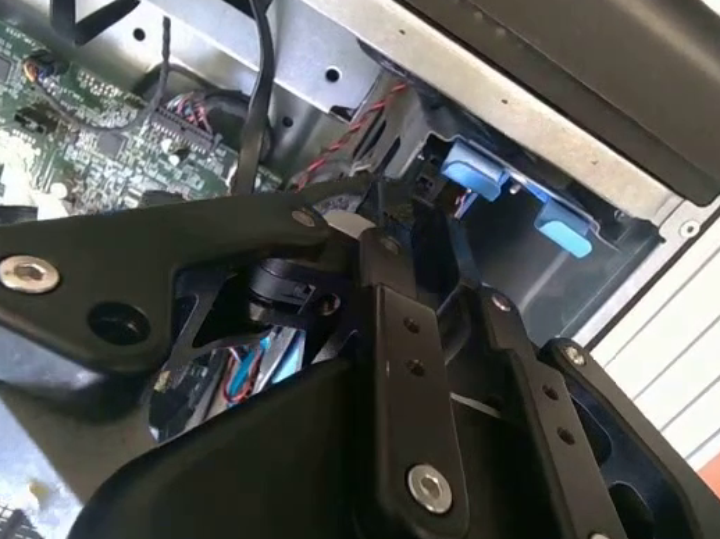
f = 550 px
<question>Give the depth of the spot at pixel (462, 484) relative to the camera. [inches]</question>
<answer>3</answer>
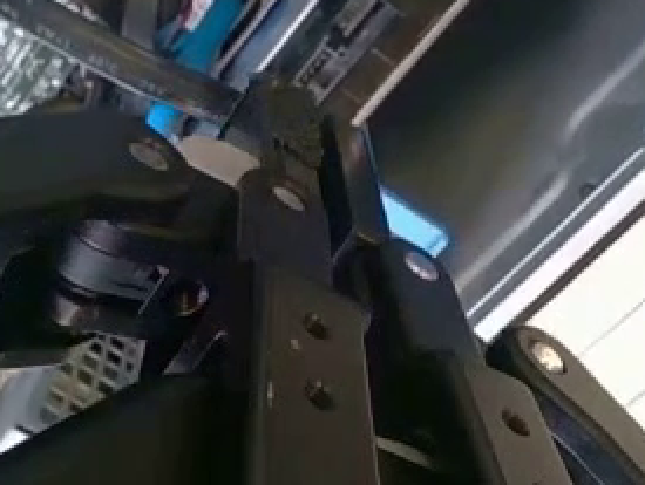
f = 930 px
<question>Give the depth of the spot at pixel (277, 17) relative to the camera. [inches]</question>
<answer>8</answer>
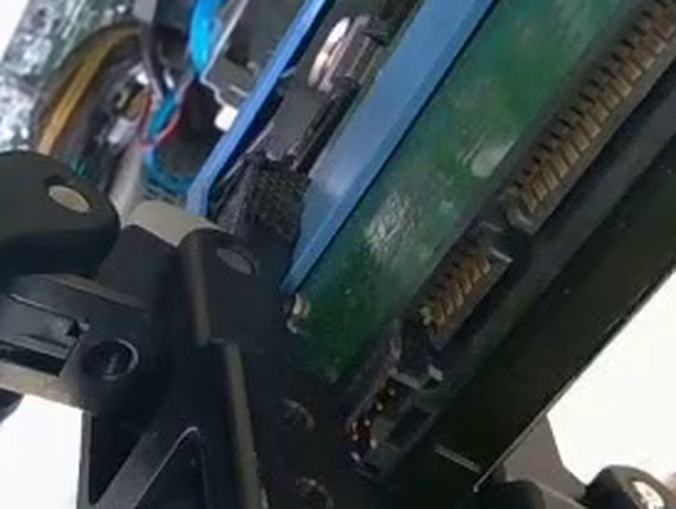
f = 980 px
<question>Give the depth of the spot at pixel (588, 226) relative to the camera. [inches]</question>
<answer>4</answer>
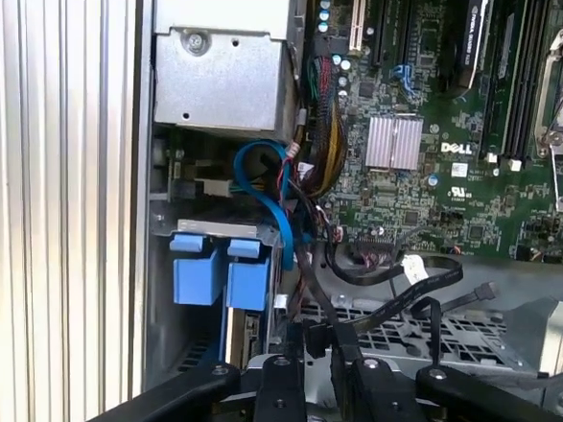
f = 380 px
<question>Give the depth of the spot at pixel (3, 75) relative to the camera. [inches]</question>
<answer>14</answer>
